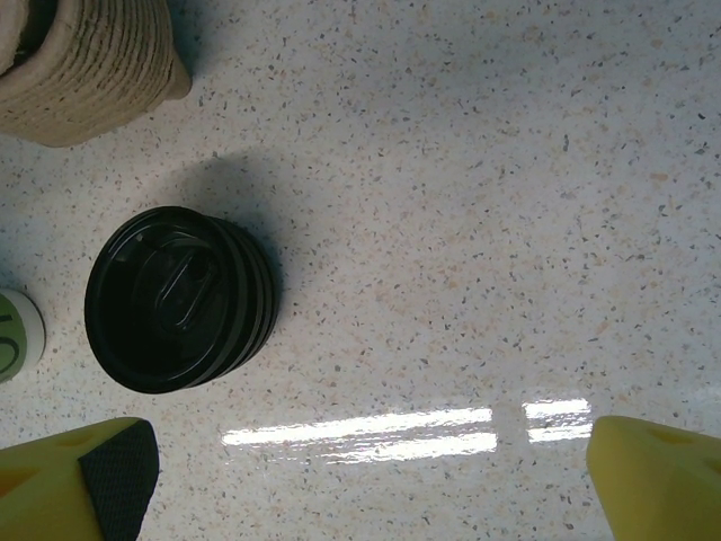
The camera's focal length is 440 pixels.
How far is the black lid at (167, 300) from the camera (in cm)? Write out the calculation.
True span ≈ 8.8 cm
Edge pixels: (167, 207), (167, 391)
Span in pixels = 391 - 207 = 184 px
Depth = focal length · true span / span in pixels = 440 · 8.8 / 184 = 21.0 cm
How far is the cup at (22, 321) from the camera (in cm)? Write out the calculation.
True span ≈ 5.1 cm
Edge pixels: (22, 294), (22, 370)
Span in pixels = 370 - 294 = 76 px
Depth = focal length · true span / span in pixels = 440 · 5.1 / 76 = 29.5 cm
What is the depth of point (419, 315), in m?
0.241
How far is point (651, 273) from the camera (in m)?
0.212
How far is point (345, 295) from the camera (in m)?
0.249
